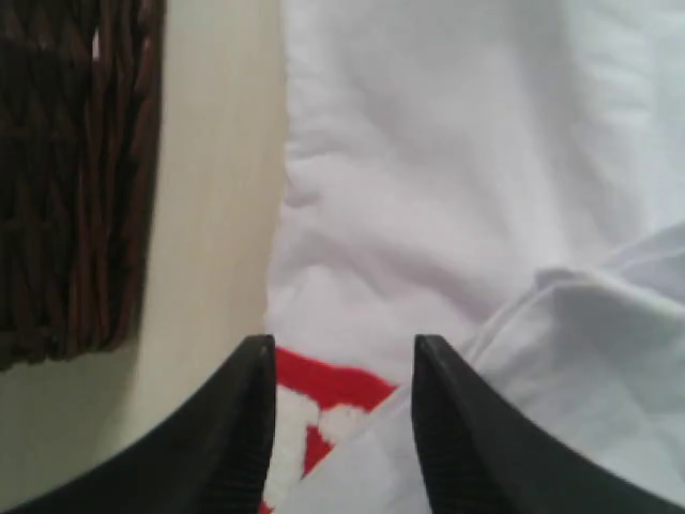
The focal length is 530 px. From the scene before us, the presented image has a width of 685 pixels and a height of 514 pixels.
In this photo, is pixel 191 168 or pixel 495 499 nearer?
pixel 495 499

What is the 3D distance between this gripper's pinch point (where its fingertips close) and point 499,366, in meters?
0.043

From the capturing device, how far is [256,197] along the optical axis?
248 mm

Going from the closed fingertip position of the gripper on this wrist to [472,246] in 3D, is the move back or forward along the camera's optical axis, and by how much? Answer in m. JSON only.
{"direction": "forward", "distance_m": 0.037}

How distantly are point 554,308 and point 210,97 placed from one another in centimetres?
19.6

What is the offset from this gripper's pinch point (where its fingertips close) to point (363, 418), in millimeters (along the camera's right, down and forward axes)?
(5, 25, 43)

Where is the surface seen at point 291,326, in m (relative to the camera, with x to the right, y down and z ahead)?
(-0.017, 0.033, 0.185)

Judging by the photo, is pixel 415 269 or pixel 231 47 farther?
pixel 231 47

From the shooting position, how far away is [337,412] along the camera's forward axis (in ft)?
0.551

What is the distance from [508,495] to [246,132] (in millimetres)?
214

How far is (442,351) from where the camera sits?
105 mm

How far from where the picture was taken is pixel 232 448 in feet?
0.257

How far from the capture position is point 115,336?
28.2 cm

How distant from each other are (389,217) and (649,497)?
0.119 metres

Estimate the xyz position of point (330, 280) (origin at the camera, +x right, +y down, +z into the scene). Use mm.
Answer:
(-4, 16, 184)

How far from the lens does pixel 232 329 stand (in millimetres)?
258

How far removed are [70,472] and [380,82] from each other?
0.314 meters

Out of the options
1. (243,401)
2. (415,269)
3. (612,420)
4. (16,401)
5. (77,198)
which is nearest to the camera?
(243,401)

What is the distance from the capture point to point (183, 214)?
0.901 ft

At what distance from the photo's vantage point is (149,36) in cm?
27.4

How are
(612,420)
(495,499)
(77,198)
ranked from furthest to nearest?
(77,198), (612,420), (495,499)

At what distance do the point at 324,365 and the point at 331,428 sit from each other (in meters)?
0.019

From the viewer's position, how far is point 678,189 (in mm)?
136

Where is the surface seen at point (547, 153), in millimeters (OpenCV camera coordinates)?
(59, -23, 151)

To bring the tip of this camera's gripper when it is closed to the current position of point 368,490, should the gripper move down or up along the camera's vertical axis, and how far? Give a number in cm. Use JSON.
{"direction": "down", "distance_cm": 4.4}

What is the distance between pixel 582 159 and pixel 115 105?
0.216 metres
